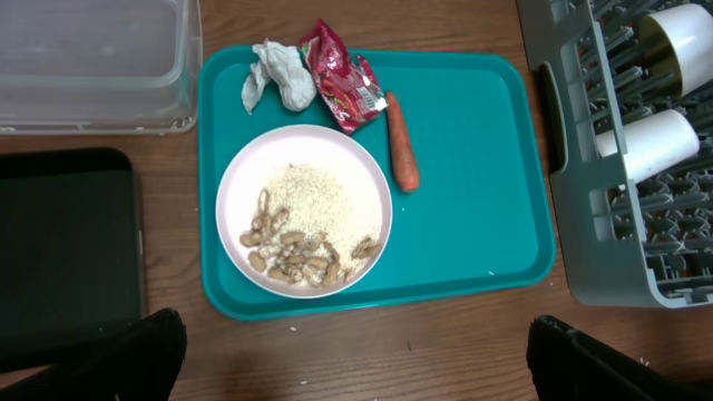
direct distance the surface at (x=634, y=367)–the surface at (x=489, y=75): 49.0cm.
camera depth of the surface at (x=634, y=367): 6.6cm.
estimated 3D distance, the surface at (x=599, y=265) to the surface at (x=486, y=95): 25.2cm.
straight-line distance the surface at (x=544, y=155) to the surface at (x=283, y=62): 35.8cm.
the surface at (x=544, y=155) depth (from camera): 48.8cm.
